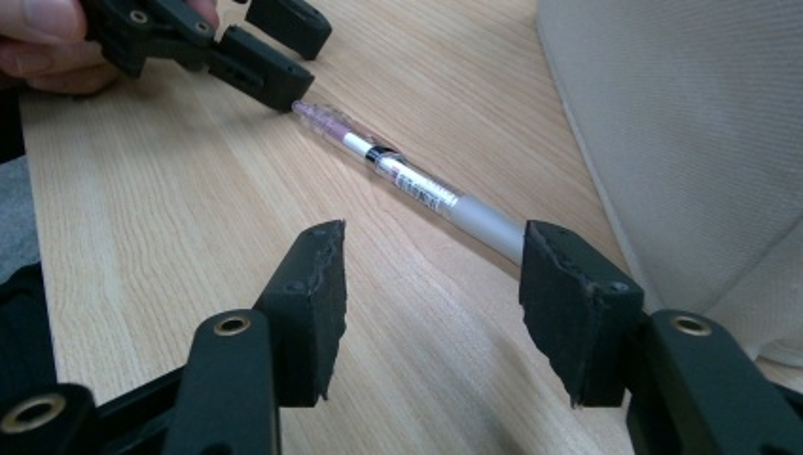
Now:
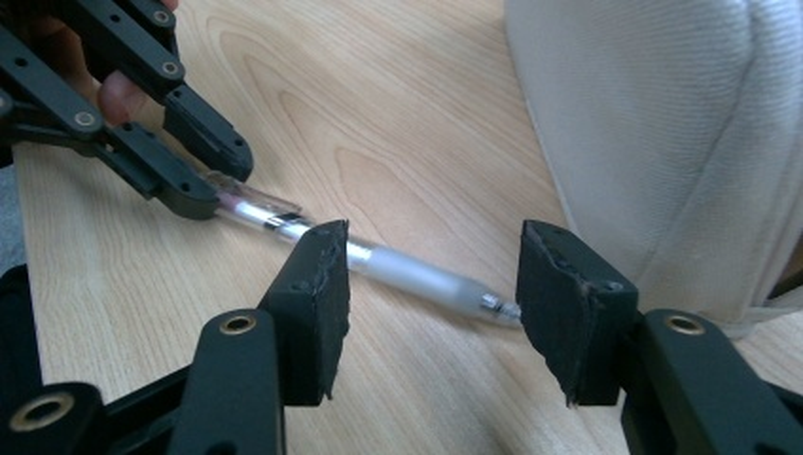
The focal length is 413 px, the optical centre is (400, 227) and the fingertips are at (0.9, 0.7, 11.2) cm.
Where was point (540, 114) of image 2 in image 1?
[583, 118]
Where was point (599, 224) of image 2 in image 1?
[662, 241]
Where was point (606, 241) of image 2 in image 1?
[672, 261]
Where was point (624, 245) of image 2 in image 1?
[697, 267]
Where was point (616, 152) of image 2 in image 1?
[695, 166]
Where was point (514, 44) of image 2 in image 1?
[550, 43]
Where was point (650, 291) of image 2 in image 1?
[728, 318]
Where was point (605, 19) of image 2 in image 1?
[691, 18]
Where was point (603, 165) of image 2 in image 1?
[673, 179]
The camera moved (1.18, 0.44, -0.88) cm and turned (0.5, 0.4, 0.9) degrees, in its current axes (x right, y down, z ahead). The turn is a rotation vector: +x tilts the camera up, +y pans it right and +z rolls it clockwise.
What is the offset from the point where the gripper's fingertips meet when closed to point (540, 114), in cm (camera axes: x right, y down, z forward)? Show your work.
Same point in image 1: (583, 118)
Lens distortion: small
Corrected for the turn = (583, 118) rotated by (-0.5, -0.4, -0.9) degrees = (577, 119)
Parallax in x = 577 - 540 = 37 px
Pixels from centre = 577 - 400 = 177 px
Depth = (focal length * move right - pixels from centre * move ahead) / parallax = (413 * 1.18 - 177 * (-0.88)) / 37 = (487.34 - (-155.76)) / 37 = 643.1 / 37 = 17.4 cm
Right of the camera = (x - centre x) * depth / focal length = (540 - 400) * 17.4 / 413 = 5.9 cm
Down from the camera = (y - centre y) * depth / focal length = (114 - 227) * 17.4 / 413 = -4.8 cm
From the fingertips = (right, down, depth) - fingertips = (5.9, -4.8, 17.4) - (0.9, 0.7, 11.2) = (5.0, -5.5, 6.2) cm
Between the fingers? no
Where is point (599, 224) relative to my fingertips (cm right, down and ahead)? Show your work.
Same point in image 1: (662, 241)
Lens distortion: small
Corrected for the turn = (662, 241) rotated by (-0.5, -0.4, -0.9) degrees = (658, 240)
Parallax in x = 658 - 599 = 59 px
Pixels from centre = 658 - 400 = 258 px
Depth = (focal length * move right - pixels from centre * move ahead) / parallax = (413 * 1.18 - 258 * (-0.88)) / 59 = (487.34 - (-227.04)) / 59 = 714.38 / 59 = 12.1 cm
Right of the camera = (x - centre x) * depth / focal length = (599 - 400) * 12.1 / 413 = 5.8 cm
Down from the camera = (y - centre y) * depth / focal length = (224 - 227) * 12.1 / 413 = -0.1 cm
From the fingertips = (right, down, depth) - fingertips = (5.8, -0.1, 12.1) - (0.9, 0.7, 11.2) = (4.9, -0.8, 0.9) cm
Between the fingers? maybe
